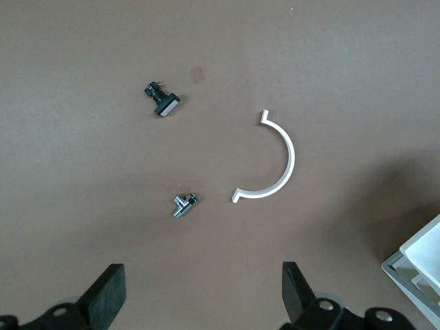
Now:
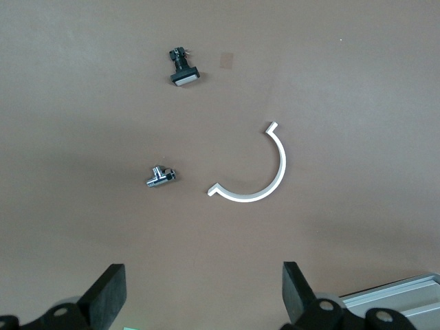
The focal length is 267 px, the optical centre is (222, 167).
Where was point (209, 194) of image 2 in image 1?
[234, 201]
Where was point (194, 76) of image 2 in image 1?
[175, 101]
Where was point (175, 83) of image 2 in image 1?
[161, 115]
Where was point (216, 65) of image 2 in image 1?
[190, 83]
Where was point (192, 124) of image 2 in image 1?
[191, 144]
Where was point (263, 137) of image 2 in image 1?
[260, 128]
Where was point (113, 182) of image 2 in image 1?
[144, 227]
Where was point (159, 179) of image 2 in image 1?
[183, 207]
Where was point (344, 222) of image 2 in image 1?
[372, 173]
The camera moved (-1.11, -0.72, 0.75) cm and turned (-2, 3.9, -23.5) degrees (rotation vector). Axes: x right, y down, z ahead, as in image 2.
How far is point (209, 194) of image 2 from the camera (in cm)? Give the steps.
In image 1: (234, 201)
Lens distortion: small
Without the rotation = (234, 201) rotated by (2, -3.9, 23.5) degrees = (204, 190)
Disparity in x = 204 - 209 = -5 px, too small to triangulate
Estimated depth ≈ 54.1 cm
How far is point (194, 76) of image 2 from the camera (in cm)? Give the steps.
In image 1: (175, 101)
Lens distortion: small
Without the rotation = (175, 101) rotated by (2, -3.9, 23.5) degrees = (189, 73)
Disparity in x = 189 - 194 = -5 px, too small to triangulate
Estimated depth ≈ 48.9 cm
